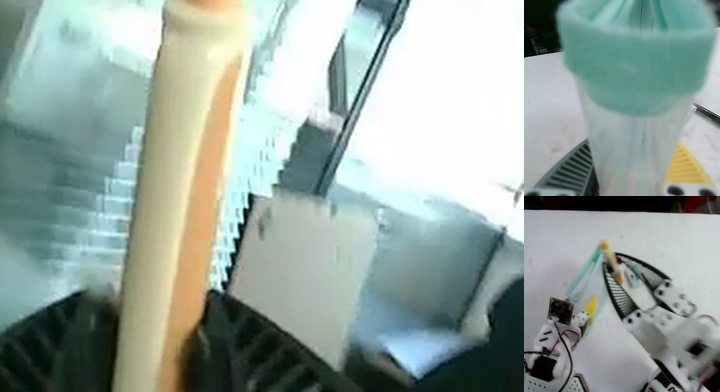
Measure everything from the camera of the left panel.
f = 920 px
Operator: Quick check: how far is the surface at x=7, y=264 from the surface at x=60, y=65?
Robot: 224mm
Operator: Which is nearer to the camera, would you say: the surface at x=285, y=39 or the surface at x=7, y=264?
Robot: the surface at x=7, y=264
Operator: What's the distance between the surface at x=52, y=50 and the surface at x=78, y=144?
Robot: 121mm
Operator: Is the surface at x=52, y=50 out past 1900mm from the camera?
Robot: no
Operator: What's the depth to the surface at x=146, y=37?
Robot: 1027mm
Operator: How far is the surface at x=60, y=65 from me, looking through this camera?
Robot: 941mm
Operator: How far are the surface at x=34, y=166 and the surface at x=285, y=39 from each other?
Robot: 433mm
